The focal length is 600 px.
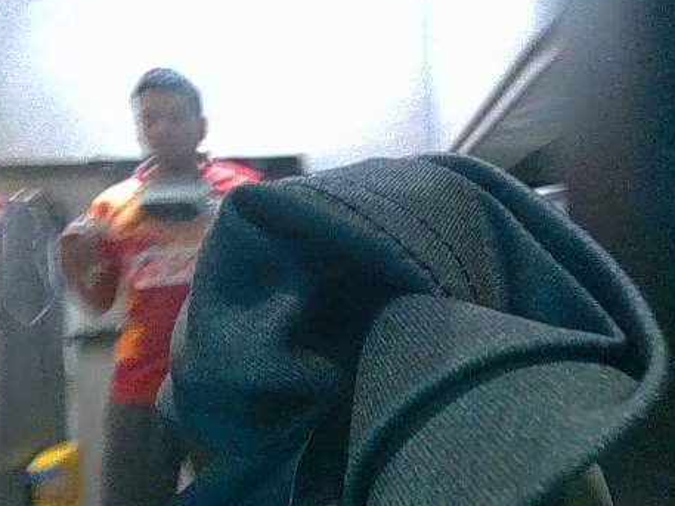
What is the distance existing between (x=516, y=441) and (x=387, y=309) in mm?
25

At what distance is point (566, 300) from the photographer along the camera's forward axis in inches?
2.92

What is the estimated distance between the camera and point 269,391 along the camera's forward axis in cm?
8.1

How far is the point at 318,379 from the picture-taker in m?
0.08

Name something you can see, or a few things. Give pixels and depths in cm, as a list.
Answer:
- bunched cloth [451, 353]: 6.3 cm

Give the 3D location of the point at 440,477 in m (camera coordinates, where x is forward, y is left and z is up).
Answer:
(0.058, -0.010, -0.022)

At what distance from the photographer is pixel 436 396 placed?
62 mm

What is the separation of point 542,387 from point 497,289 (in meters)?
0.02

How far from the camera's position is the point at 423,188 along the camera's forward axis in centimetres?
8.2

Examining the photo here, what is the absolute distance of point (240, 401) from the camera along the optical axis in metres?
0.08

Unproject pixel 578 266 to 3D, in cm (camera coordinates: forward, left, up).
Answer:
(7.6, -3.1, -0.2)

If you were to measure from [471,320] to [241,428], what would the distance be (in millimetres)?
39

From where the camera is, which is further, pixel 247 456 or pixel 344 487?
pixel 247 456

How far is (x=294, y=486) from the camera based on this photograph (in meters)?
0.07

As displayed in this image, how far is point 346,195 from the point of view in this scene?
8.0 cm

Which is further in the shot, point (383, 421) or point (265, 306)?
point (265, 306)
